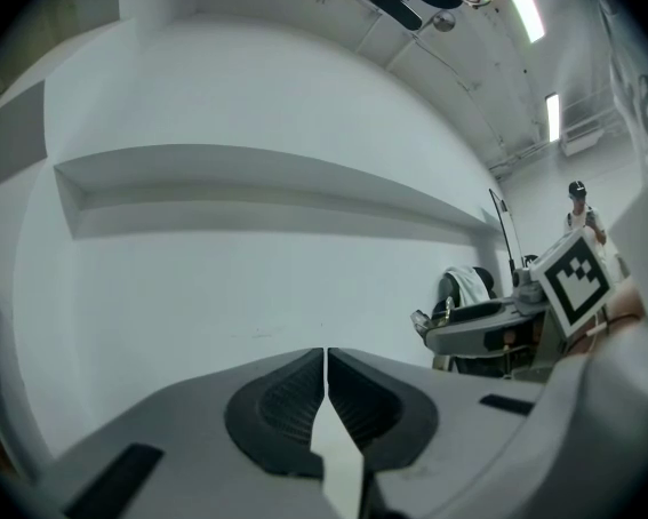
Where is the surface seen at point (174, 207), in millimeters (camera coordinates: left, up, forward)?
(431, 151, 393)

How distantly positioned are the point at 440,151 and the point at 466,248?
30.93 inches

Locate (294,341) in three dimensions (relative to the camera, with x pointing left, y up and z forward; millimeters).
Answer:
(85, -236, 465)

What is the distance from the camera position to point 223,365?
1.203 ft

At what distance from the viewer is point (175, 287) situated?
1.180ft

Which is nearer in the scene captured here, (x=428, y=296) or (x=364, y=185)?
(x=364, y=185)

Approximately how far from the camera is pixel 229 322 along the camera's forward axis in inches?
15.82

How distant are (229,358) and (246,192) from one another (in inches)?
19.16

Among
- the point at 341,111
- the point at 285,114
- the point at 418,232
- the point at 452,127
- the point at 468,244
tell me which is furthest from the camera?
the point at 452,127

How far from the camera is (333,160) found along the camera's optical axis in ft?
1.498

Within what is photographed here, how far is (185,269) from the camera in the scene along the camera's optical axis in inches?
15.01

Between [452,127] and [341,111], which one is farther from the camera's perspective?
[452,127]

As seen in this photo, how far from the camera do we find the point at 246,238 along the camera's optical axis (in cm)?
47.3

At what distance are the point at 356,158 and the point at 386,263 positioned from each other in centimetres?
42.5

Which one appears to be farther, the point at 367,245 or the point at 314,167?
the point at 367,245

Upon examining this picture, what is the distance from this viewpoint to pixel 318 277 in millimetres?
546

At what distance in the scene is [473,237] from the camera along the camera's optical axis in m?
1.338

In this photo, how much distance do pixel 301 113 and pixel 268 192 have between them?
281 millimetres

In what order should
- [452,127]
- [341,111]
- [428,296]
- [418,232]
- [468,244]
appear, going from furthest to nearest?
[452,127], [468,244], [418,232], [428,296], [341,111]

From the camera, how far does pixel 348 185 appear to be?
583 millimetres

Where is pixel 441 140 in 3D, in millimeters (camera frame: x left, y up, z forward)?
(-956, 969, 1075)

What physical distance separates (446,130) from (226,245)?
214.3 cm

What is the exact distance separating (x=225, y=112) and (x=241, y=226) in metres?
0.328
